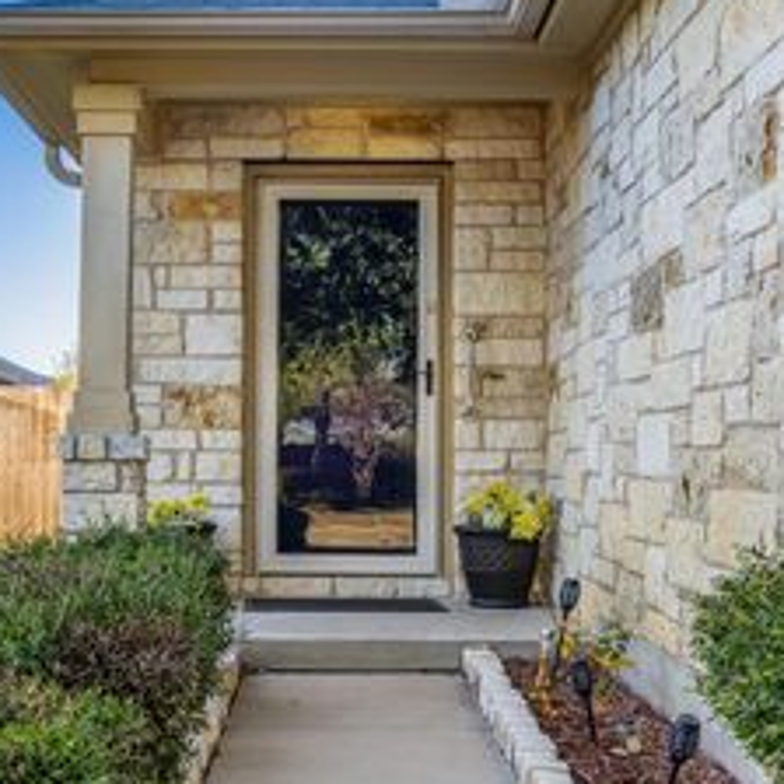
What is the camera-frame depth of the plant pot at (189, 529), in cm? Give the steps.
Edge pixels: (159, 526), (218, 526)
Actual size across the view ~ 28.8 cm
Apparent size = 218 - 159 = 59 px
Focal length ~ 1320 px
Depth = focal length * actual size / apparent size = 1320 * 28.8 / 59 = 644.3 cm
